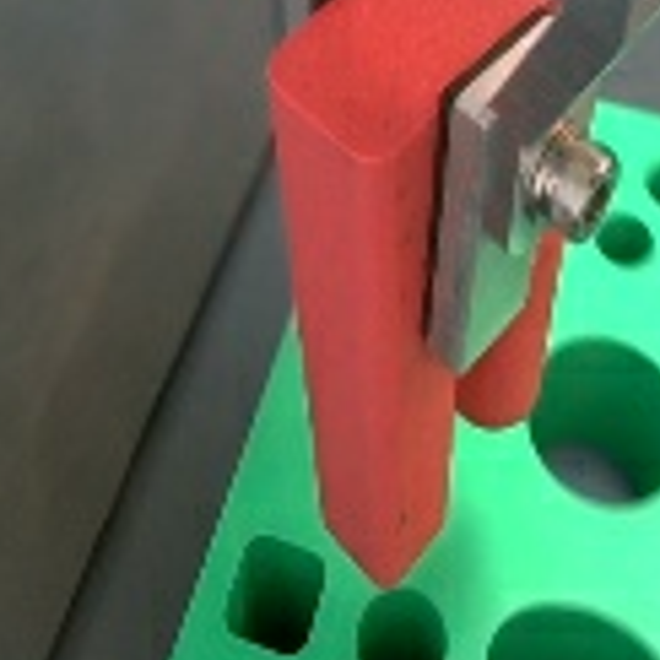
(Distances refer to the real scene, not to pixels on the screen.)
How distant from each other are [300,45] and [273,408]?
170 mm

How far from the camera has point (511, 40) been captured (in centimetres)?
12.4

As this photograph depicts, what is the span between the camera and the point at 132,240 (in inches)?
13.60

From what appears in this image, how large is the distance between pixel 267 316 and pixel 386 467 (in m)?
0.214

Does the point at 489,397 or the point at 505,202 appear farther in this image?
the point at 489,397

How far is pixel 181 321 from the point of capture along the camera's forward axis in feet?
1.162

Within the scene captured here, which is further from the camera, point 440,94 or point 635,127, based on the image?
point 635,127

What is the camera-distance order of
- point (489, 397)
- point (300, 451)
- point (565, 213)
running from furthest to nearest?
point (300, 451), point (489, 397), point (565, 213)

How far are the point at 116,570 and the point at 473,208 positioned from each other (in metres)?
0.232

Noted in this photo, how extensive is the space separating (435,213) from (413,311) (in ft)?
0.050

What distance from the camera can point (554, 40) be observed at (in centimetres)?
10.8

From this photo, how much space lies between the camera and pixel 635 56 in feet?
1.456

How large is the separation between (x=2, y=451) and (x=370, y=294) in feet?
0.670

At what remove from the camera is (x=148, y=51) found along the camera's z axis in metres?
0.368

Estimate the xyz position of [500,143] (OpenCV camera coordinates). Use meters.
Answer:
(0.022, -0.018, 0.113)

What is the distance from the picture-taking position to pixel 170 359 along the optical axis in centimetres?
34.7

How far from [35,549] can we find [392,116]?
0.223 metres

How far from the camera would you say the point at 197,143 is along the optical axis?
377 mm

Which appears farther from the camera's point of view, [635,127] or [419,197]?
[635,127]

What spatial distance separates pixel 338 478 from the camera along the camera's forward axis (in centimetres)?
17.6

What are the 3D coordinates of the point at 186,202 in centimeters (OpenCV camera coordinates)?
(-6.1, -4.0, 36.7)

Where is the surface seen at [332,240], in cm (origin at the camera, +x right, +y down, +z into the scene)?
(0.0, -1.0, 13.0)

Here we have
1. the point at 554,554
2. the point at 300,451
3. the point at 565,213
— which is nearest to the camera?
the point at 565,213
